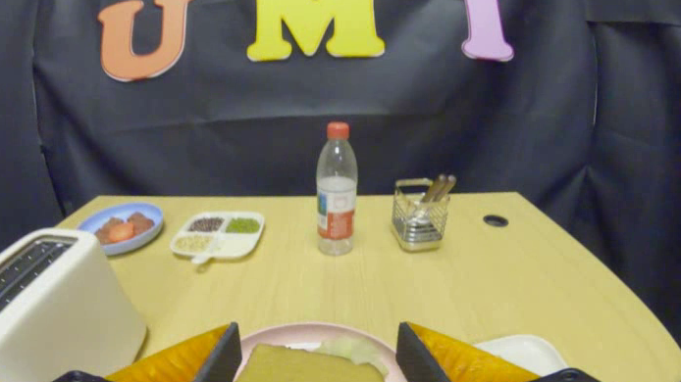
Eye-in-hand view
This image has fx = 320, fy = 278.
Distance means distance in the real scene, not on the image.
### how far away is pixel (135, 69) from pixel (130, 198)
42 cm

### Where in the image do you see the white divided dish, and how far from the camera (in centimetres)?
(216, 234), 54 cm

### I need to know which of pixel (437, 119) and pixel (476, 260) is farther from the camera.
Pixel (437, 119)

### Is the desk seen at (379, 283) or pixel (167, 66) the nearer one?
The desk seen at (379, 283)

